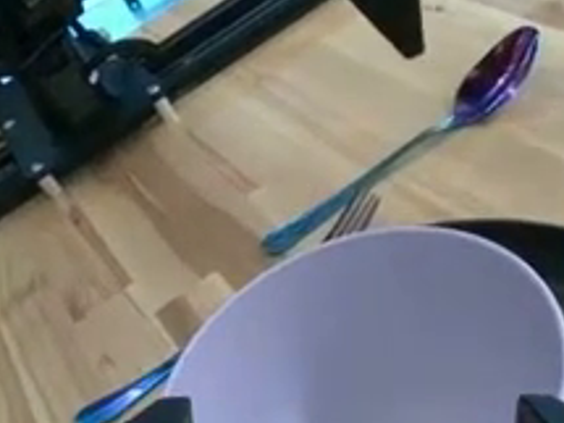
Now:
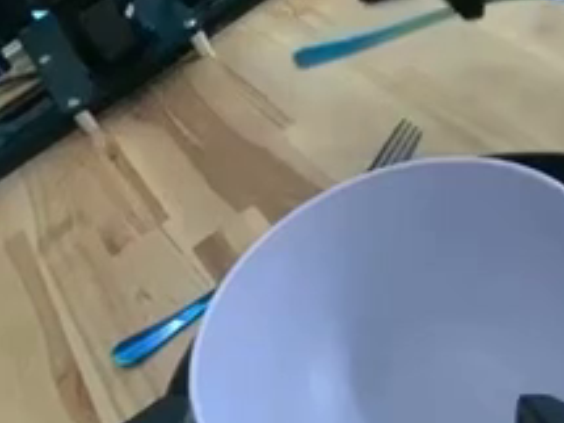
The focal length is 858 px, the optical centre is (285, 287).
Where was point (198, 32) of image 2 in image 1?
[161, 98]
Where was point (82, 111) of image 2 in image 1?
[46, 176]
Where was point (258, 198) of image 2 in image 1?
[221, 263]
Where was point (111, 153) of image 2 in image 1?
[74, 218]
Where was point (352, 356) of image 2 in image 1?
[314, 422]
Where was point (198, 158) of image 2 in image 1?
[161, 223]
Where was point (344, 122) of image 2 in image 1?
[305, 187]
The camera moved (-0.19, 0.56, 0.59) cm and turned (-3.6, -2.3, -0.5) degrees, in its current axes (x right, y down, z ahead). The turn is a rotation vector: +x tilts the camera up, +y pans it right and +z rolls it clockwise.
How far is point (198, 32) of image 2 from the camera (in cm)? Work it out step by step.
Same point in image 1: (161, 98)
Lens distortion: small
Without the rotation = (161, 98) rotated by (3.6, 2.3, 0.5) degrees = (196, 41)
Disparity in y = 41 − 32 = 9 px, too small to triangulate
Depth ≈ 67.3 cm
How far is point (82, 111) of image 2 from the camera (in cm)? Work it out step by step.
Same point in image 1: (46, 176)
Lens distortion: small
Without the rotation = (46, 176) rotated by (3.6, 2.3, 0.5) degrees = (82, 120)
Disparity in y = 120 − 111 = 9 px, too small to triangulate
Depth ≈ 66.3 cm
